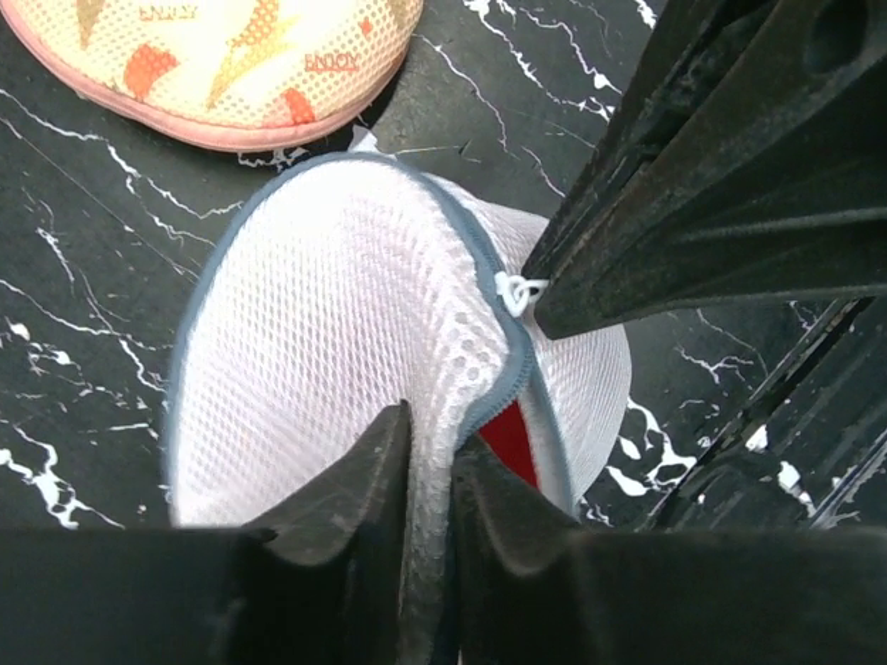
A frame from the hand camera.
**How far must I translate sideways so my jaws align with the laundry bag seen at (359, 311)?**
1.7 cm to the left.

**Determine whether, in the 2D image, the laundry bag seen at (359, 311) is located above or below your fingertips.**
Above.

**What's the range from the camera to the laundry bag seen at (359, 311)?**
15.3 cm.

